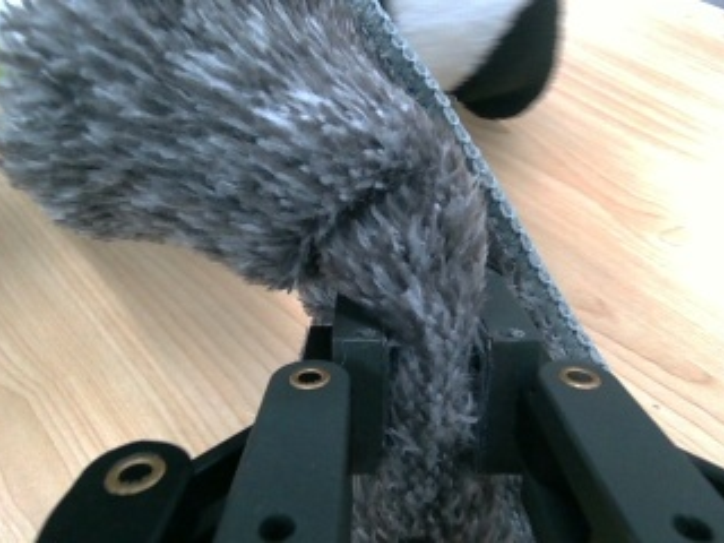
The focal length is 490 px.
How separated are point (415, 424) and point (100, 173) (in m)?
0.068

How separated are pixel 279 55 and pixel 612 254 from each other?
8.22 inches

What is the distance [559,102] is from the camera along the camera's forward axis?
0.953 feet

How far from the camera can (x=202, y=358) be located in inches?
8.96

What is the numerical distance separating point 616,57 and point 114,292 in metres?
0.327

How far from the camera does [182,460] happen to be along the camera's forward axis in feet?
0.197

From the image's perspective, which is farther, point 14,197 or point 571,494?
point 14,197

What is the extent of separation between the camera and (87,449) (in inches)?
8.33

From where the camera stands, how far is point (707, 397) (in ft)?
0.648

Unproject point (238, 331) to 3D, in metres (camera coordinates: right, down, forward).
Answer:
(-0.058, 0.028, 0.233)

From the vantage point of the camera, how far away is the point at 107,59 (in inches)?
3.01

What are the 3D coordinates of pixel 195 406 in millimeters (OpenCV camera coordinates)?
(-72, 59, 217)

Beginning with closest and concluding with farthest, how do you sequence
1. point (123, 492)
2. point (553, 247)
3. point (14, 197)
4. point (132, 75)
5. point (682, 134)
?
point (123, 492), point (132, 75), point (553, 247), point (682, 134), point (14, 197)

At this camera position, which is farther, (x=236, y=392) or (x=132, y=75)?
(x=236, y=392)

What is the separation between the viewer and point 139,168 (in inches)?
3.30

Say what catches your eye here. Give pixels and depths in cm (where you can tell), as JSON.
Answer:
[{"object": "black panda limb", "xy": [514, 62]}, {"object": "grey cloth", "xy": [268, 159], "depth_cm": 8.0}]

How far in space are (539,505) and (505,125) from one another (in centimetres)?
25.5

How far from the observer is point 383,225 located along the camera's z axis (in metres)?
0.082
